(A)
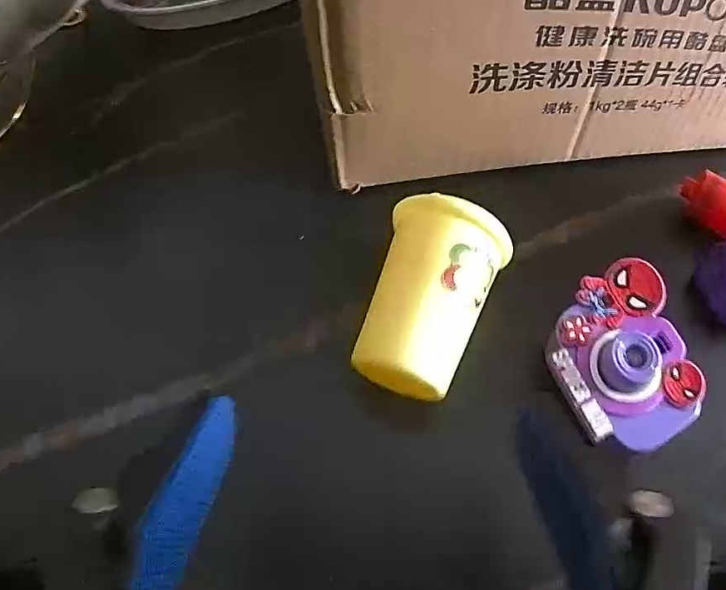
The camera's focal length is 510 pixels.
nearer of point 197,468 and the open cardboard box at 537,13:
point 197,468
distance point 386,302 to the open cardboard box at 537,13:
106 mm
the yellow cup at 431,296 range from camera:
147 mm
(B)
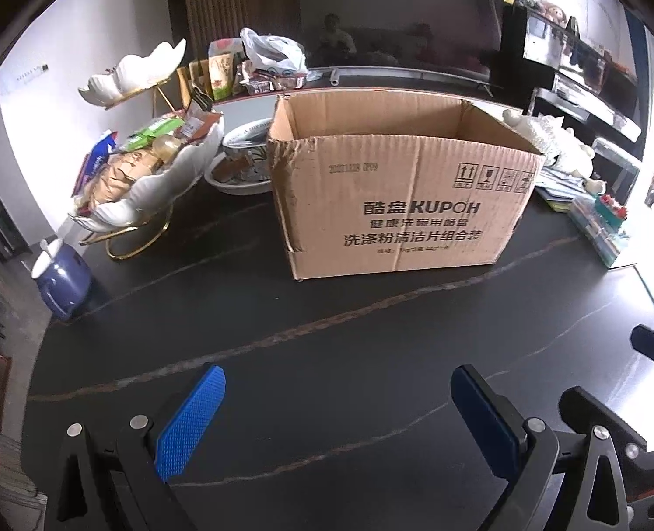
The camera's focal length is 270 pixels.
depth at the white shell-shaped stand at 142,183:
238 mm
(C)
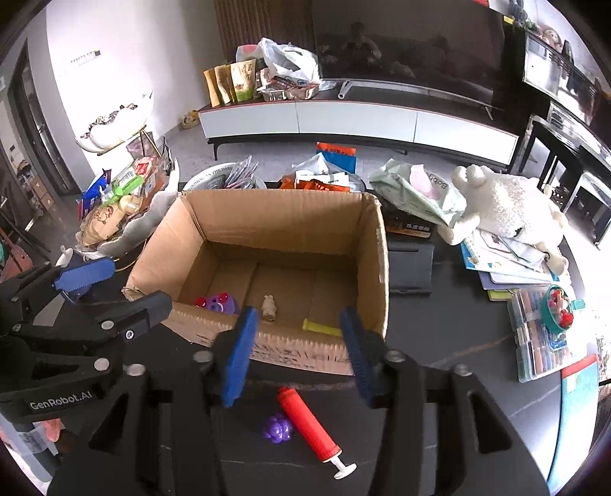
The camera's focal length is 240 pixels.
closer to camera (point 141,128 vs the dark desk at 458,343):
the dark desk at 458,343
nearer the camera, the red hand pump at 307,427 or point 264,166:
the red hand pump at 307,427
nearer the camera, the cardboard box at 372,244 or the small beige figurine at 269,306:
the cardboard box
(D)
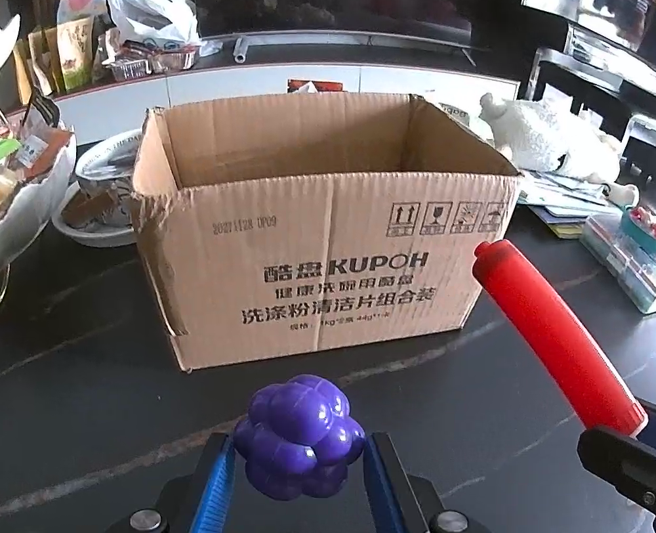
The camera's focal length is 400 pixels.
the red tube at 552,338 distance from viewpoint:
138 mm
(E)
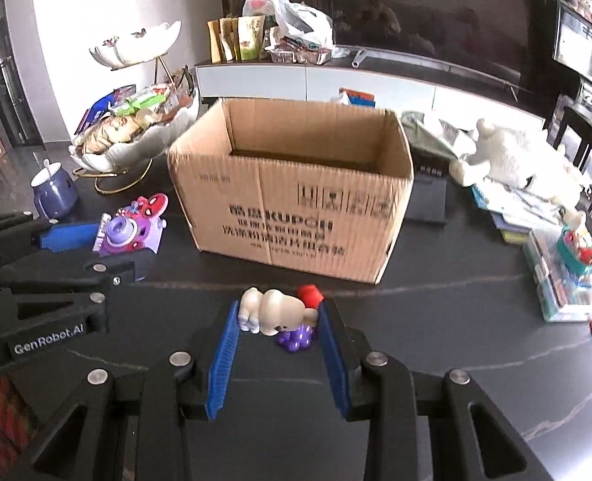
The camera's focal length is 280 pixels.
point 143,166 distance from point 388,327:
540 mm
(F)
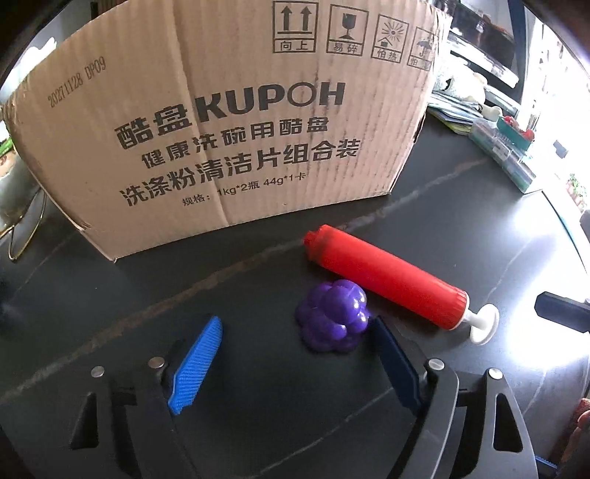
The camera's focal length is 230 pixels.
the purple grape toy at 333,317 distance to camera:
100 mm
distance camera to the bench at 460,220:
162 mm
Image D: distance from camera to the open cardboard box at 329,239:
227 mm
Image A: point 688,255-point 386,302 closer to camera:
point 386,302
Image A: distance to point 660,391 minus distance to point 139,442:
-24 mm
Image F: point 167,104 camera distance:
65 mm
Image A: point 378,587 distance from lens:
137 mm
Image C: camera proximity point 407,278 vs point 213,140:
point 407,278
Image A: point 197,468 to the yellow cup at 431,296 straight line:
81 mm
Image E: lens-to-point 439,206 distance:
386 mm
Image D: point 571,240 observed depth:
466 mm
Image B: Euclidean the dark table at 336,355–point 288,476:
110 mm
